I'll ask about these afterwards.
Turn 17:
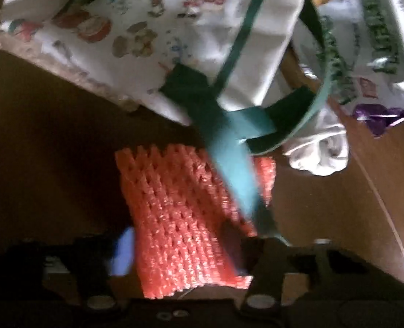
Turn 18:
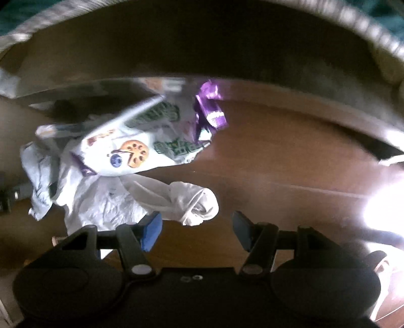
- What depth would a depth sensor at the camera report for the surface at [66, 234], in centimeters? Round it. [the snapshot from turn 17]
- 15 cm
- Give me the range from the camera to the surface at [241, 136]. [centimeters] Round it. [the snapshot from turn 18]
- 22 cm
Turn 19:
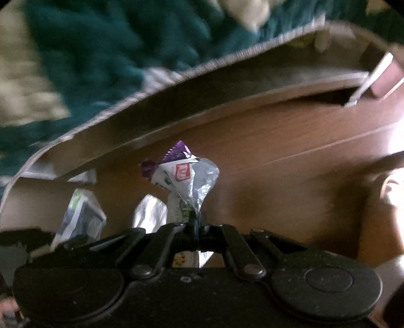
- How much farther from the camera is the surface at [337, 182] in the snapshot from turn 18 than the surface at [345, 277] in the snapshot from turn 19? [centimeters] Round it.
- 16 cm
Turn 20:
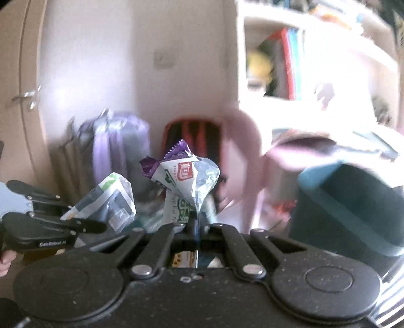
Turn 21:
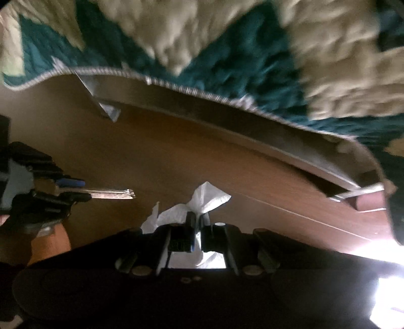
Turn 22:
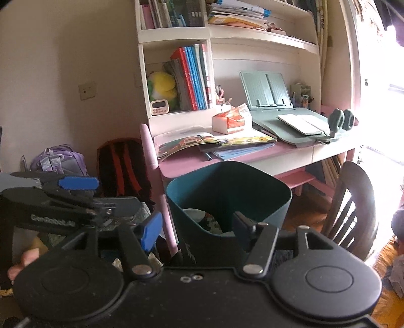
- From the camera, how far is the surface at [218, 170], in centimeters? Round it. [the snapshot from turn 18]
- 23 cm
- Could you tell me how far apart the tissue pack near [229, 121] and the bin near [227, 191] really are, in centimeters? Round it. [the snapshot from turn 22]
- 26 cm
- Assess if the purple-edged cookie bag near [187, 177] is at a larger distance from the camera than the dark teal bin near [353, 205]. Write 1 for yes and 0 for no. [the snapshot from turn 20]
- 0
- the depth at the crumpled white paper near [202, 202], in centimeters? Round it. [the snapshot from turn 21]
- 13 cm
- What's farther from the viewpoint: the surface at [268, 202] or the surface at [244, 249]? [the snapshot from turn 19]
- the surface at [268, 202]
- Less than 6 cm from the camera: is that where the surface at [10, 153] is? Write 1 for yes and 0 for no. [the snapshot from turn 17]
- 0
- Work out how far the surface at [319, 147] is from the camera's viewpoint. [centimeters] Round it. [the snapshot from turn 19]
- 25 cm
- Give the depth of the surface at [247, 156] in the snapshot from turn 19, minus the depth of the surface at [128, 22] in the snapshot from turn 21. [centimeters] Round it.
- 21 cm
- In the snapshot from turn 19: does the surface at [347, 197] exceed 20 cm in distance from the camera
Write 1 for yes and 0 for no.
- 1
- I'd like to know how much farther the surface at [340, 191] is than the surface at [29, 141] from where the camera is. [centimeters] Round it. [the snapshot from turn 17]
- 6 cm
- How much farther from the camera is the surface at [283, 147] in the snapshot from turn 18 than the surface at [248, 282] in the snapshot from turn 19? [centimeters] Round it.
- 16 cm
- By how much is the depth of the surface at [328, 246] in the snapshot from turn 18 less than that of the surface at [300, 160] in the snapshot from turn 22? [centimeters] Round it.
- 54 cm
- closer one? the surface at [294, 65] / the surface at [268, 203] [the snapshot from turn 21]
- the surface at [294, 65]
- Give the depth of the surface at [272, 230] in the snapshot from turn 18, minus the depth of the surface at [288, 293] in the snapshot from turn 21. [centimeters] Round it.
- 4 cm
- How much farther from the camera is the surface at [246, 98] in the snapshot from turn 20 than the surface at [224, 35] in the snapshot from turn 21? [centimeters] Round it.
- 52 cm
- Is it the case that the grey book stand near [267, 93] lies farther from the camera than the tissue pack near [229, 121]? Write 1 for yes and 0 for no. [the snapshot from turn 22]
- 1
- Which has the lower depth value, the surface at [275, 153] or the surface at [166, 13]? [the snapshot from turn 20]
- the surface at [275, 153]
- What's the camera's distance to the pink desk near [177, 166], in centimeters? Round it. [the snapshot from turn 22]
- 49 cm
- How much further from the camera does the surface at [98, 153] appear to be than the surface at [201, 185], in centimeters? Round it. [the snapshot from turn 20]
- 48 cm
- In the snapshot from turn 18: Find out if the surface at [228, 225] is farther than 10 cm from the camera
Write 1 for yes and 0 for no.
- 1
